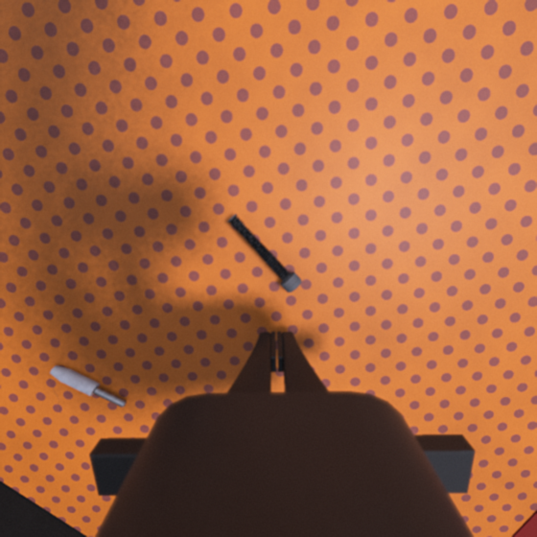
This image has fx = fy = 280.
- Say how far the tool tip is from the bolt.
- Around 4.1cm.
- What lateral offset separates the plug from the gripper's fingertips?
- 10.1cm to the left.
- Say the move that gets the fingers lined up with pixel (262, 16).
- 0.7cm to the left, then 14.1cm up.
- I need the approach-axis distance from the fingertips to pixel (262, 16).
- Around 1.1cm.
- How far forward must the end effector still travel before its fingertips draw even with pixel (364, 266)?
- Around 0.7cm.
